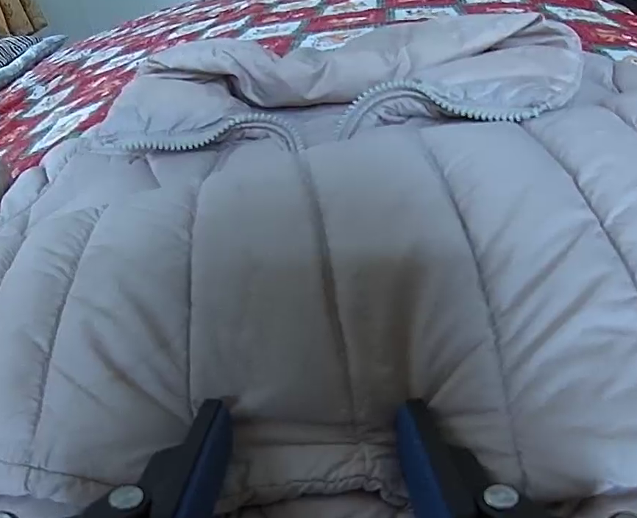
Distance of pixel column 48, row 244 relative to pixel column 452, row 73? [meters] Number only.
0.202
Distance of pixel column 528, row 515 relative to pixel column 282, row 215? [meters] Number only.
0.115
Distance of pixel column 358, row 355 relative to pixel column 92, row 14? [meters] Number only.
2.702
Is it the case that pixel column 232, row 5 lies farther from the camera than pixel column 452, row 73? (Y/N)
Y.
